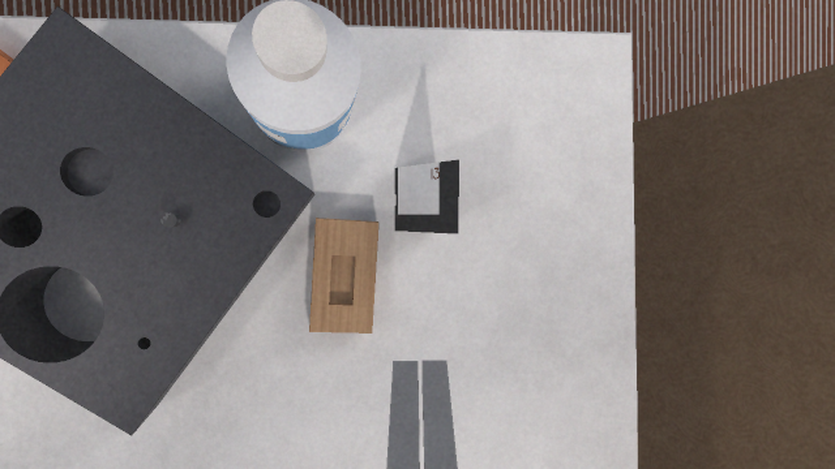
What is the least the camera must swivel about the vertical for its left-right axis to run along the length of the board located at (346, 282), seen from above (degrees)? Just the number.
86
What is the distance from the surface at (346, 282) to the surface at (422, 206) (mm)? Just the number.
71
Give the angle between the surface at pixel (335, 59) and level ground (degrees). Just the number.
54
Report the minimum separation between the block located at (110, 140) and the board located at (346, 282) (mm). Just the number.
9
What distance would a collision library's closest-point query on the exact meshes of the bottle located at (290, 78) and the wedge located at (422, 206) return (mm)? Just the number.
42
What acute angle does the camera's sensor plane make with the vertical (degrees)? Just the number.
80
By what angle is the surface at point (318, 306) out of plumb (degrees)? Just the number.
90
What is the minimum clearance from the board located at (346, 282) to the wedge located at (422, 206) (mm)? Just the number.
12
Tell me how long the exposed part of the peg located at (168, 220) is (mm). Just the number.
10
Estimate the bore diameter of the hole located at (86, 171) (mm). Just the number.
26
